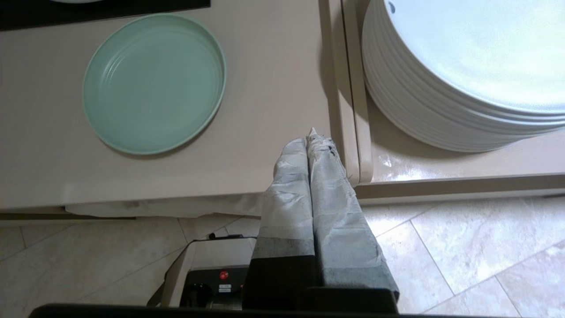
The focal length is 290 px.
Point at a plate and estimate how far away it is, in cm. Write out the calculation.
Location: (155, 81)
Opposite edges: (91, 126), (217, 43)
Size in the image = √((217 − 91)² + (126 − 43)²) = 151 px
Real size ≈ 18.5 cm
Depth = focal length × real size ÷ size in the image = 290 × 18.5 ÷ 151 = 35.5 cm
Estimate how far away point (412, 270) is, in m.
1.126
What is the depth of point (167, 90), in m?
0.357
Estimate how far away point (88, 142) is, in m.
0.357
